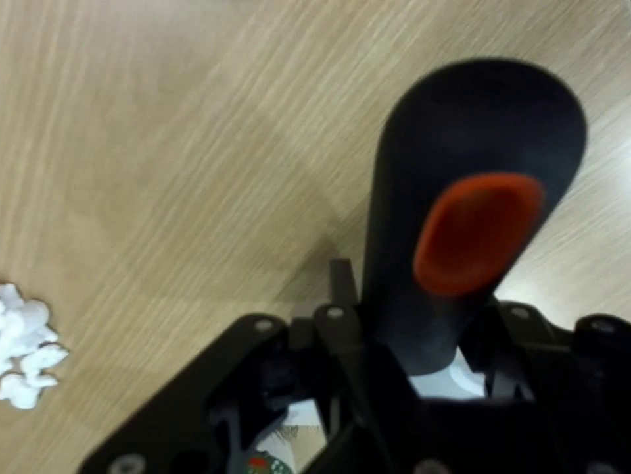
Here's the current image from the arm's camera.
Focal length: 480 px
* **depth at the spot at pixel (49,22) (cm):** 23.2
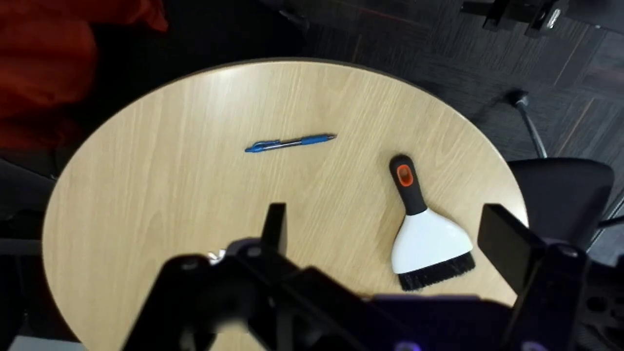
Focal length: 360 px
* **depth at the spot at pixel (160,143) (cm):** 53.6
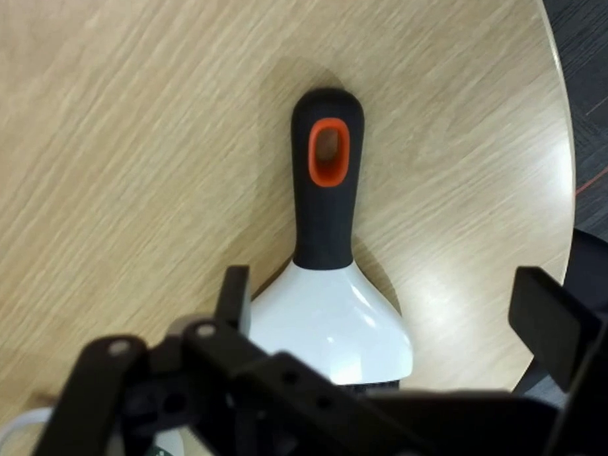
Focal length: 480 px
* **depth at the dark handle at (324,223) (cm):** 26.5
